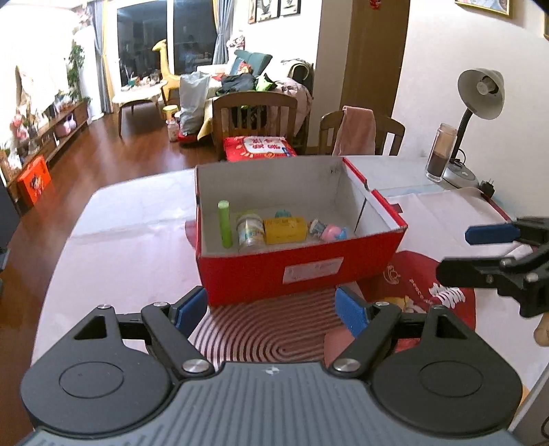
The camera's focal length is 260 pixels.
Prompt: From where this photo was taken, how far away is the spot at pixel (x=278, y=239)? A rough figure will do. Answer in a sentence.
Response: The camera is 426 mm from the spot at pixel (x=278, y=239).

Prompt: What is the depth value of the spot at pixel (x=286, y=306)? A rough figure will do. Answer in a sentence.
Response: The camera is 346 mm from the spot at pixel (x=286, y=306).

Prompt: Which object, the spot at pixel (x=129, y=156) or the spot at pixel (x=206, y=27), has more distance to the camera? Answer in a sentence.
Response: That's the spot at pixel (x=206, y=27).

